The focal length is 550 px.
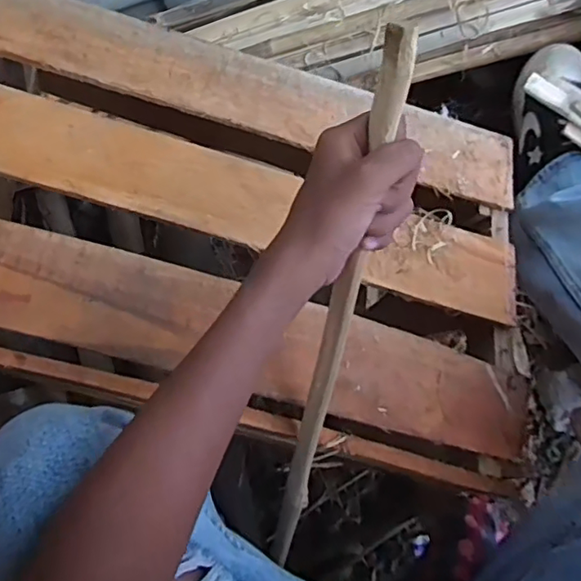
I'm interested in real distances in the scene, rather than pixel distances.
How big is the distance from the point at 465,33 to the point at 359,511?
26.55 inches

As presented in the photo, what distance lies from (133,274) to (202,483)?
19.3 centimetres

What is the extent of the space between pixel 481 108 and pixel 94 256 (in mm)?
787

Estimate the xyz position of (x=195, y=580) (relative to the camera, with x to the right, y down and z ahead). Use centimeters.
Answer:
(-6.7, 18.4, 39.8)

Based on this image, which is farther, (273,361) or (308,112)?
(308,112)

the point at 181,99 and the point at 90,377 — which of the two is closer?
the point at 90,377

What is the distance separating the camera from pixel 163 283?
47.2cm

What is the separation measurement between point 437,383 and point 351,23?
1.679ft

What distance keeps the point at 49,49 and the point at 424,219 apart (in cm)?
40.9

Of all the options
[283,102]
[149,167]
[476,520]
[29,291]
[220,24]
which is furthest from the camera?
[220,24]

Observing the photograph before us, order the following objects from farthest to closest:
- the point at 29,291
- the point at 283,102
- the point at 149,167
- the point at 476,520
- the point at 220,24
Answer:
1. the point at 220,24
2. the point at 476,520
3. the point at 283,102
4. the point at 149,167
5. the point at 29,291

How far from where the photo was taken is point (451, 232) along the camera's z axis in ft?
1.94

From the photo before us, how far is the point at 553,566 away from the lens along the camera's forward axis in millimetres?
499

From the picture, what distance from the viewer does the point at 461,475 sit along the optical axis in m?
0.56

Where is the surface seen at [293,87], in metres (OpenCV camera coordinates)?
(0.003, -0.213, 0.556)

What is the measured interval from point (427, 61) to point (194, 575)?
0.71 metres

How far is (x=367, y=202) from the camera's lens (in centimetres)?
34.1

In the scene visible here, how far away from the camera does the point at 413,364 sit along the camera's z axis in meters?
0.55

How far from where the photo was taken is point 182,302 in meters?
0.47

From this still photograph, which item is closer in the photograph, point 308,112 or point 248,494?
point 308,112

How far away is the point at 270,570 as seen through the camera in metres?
0.46

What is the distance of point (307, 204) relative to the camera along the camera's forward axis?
34.6cm

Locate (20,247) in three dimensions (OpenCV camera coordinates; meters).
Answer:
(-0.224, -0.035, 0.425)
